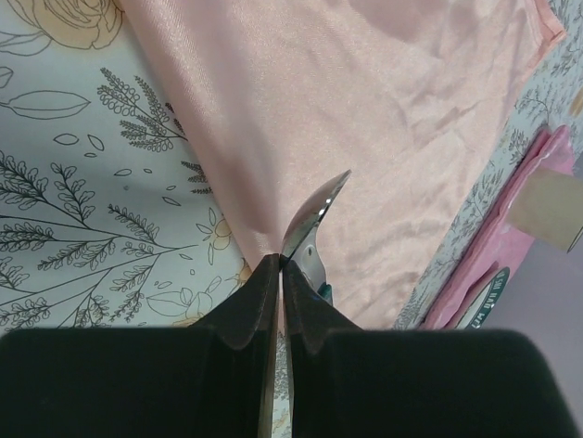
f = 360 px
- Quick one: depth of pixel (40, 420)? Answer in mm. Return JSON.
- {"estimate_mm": 28}
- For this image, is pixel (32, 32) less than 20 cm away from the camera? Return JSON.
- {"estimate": true}
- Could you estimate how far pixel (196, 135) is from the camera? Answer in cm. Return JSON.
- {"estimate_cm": 14.0}
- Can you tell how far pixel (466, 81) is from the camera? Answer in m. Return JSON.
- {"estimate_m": 0.259}
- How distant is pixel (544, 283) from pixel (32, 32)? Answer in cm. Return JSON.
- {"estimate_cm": 87.0}
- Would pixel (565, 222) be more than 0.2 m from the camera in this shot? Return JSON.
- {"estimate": true}
